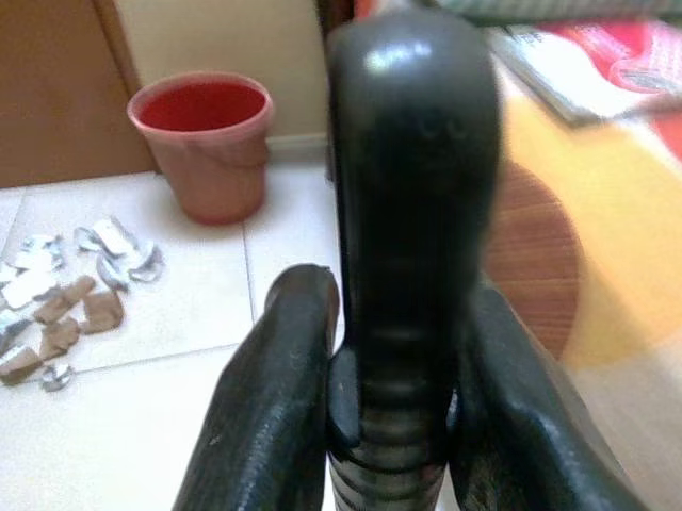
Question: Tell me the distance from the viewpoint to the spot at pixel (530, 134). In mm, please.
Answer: 430 millimeters

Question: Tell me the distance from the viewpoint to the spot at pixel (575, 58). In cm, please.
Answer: 49.8 centimeters

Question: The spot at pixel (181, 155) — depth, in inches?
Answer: 33.7 inches

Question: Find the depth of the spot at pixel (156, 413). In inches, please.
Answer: 30.2 inches

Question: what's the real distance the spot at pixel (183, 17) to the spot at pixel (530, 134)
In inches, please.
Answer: 31.2 inches

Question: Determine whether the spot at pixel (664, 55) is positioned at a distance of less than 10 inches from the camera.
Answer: no

